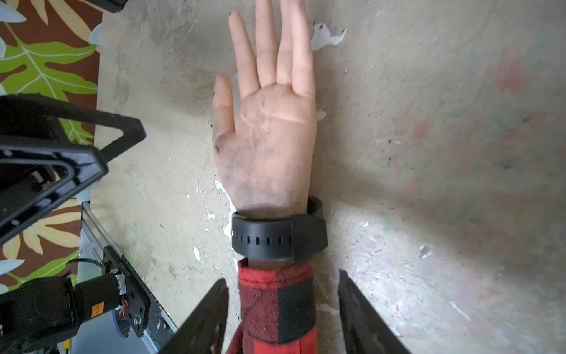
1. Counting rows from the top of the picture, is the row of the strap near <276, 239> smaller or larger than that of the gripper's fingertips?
smaller
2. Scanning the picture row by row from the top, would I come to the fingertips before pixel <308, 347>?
yes
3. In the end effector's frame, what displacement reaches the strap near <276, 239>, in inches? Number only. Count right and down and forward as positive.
[-0.2, -0.1, 1.1]
